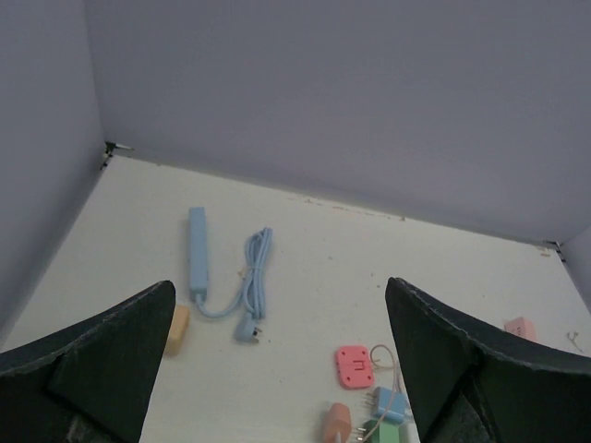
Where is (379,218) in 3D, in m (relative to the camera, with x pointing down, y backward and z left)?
(-0.014, -0.831, -0.179)

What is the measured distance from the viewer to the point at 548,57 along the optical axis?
0.603 m

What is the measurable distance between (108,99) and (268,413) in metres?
0.632

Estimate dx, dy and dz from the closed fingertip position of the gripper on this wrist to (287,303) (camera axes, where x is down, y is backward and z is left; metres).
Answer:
(0.113, -0.479, 0.016)

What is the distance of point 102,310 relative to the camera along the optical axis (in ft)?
1.758

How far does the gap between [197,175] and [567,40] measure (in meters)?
0.709

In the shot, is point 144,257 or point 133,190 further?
point 133,190

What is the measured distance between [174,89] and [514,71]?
61.1 centimetres

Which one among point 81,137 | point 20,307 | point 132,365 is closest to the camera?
point 132,365

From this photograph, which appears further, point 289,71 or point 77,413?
point 289,71

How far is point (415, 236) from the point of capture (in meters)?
0.823

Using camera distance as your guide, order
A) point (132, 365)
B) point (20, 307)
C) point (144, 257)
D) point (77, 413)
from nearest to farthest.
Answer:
point (77, 413) → point (132, 365) → point (20, 307) → point (144, 257)

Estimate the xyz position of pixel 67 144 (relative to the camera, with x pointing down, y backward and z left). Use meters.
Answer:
(-0.139, -0.617, 0.404)

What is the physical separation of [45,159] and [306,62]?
45.1 cm

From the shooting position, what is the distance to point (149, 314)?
0.121 m

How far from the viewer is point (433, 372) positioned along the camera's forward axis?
0.100 meters

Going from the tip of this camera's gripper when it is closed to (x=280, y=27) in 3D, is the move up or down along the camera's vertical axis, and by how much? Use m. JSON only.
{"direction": "up", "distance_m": 0.345}

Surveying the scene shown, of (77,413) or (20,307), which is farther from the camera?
(20,307)

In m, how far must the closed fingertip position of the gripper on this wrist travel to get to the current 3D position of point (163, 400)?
0.435

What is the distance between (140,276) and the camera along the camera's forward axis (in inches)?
23.10

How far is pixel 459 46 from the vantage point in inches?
23.37

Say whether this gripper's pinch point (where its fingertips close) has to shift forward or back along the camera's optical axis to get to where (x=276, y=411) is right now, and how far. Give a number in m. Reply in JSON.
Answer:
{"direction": "forward", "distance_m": 0.363}

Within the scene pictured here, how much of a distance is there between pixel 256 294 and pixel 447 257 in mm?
463

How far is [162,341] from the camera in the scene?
13.6cm

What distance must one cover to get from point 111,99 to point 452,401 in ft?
2.552

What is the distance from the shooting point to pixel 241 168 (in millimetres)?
804

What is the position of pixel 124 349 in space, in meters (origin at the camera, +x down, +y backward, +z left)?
(0.036, -0.103, 0.051)
